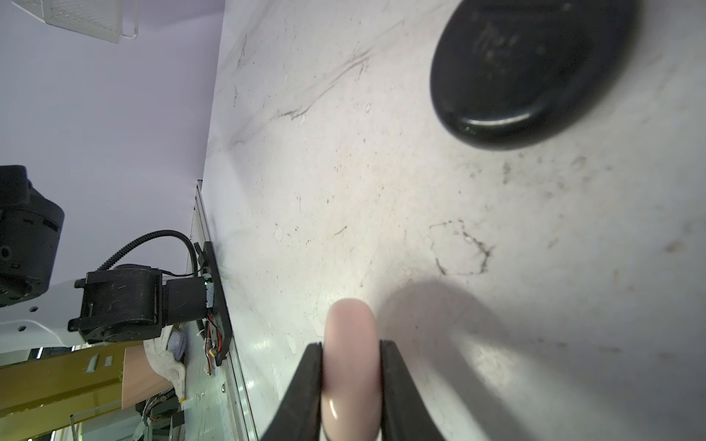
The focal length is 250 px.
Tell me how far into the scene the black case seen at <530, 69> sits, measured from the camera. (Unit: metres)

Roughly 0.062 metres from the viewpoint.

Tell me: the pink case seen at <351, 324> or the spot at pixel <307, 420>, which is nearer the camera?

Should be the spot at pixel <307, 420>.

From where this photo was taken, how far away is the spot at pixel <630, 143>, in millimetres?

60 millimetres or so.

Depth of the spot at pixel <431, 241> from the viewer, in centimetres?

Depth: 10.1 centimetres.

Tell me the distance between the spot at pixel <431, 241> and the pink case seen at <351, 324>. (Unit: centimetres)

About 4.4 centimetres, straight-line.

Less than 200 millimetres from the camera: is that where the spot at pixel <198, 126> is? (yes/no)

no

